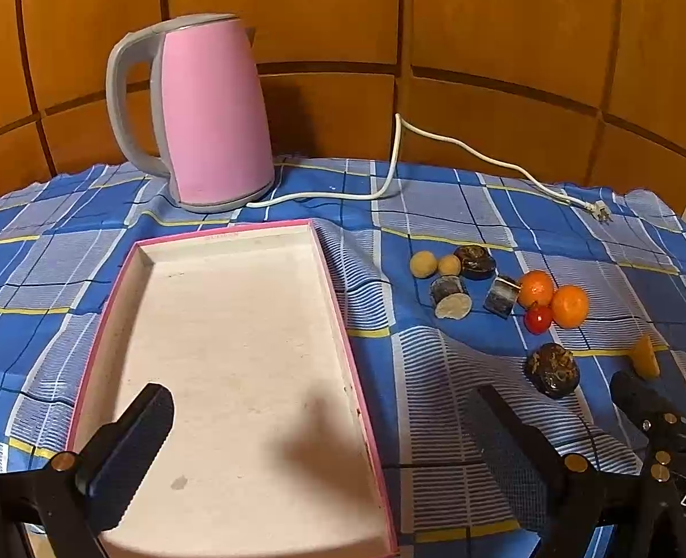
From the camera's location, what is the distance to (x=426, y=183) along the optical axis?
0.502m

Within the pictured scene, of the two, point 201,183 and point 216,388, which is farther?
point 201,183

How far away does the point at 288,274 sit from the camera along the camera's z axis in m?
0.327

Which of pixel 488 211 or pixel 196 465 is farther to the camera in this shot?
pixel 488 211

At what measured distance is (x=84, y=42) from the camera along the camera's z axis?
0.411 m

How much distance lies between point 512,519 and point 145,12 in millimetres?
781

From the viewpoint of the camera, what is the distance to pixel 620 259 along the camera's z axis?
1.282ft

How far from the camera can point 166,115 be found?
33.4 centimetres

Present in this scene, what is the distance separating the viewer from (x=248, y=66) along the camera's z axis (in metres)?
0.348

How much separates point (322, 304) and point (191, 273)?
13.9 cm

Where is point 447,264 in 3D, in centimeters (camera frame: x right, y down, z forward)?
(10.1, -1.4, 32.9)

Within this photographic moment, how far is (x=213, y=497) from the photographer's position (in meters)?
0.169

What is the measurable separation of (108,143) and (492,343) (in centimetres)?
74.7

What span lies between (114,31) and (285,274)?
56.9 centimetres

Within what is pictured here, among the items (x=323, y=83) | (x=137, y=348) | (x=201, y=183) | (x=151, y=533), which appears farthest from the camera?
(x=323, y=83)

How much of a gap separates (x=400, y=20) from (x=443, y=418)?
52.8 centimetres

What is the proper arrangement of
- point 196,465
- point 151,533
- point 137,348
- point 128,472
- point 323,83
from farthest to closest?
point 323,83 → point 137,348 → point 196,465 → point 151,533 → point 128,472

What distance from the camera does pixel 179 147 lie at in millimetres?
359

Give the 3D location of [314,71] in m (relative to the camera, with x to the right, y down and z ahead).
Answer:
(-0.041, -0.328, 0.486)

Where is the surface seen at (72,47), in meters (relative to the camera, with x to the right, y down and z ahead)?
(-0.511, -0.457, 0.411)

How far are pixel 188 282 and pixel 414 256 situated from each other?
22.0 centimetres

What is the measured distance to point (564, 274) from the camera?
36.0cm

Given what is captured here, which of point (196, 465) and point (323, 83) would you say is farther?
point (323, 83)
